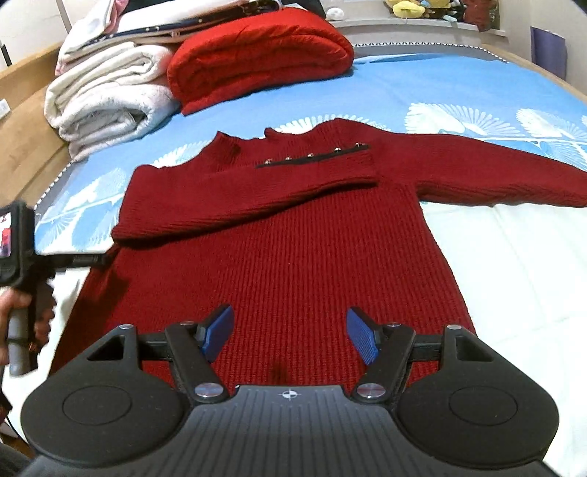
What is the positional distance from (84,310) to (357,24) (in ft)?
4.727

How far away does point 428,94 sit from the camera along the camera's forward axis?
538 millimetres

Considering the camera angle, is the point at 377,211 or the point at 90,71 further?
the point at 90,71

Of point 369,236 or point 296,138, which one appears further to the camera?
point 296,138

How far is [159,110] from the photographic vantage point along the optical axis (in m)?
0.741

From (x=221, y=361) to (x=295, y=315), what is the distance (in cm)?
8.4

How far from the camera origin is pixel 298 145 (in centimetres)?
43.3

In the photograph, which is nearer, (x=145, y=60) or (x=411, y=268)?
(x=411, y=268)

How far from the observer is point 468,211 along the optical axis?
0.285 metres

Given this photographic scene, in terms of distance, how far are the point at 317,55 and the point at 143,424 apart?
0.880m

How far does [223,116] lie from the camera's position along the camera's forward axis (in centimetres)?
69.3

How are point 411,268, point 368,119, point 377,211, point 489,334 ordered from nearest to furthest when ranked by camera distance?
point 489,334 → point 411,268 → point 377,211 → point 368,119

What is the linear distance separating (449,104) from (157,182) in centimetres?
64.4

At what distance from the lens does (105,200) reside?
54.6 cm

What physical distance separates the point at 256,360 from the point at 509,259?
0.283 metres

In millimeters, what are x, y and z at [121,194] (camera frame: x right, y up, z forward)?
(-388, 121, 540)

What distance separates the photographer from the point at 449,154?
0.335 meters

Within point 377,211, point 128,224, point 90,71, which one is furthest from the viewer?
point 90,71

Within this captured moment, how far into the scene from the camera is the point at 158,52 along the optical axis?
66.8 centimetres

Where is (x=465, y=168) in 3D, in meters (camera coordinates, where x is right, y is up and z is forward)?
(0.240, 0.107, 0.308)

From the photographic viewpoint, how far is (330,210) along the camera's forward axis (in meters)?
0.328

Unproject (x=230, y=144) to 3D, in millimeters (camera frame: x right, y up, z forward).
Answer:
(-108, 189, 473)

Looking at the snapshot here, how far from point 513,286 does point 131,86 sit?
107.5 cm
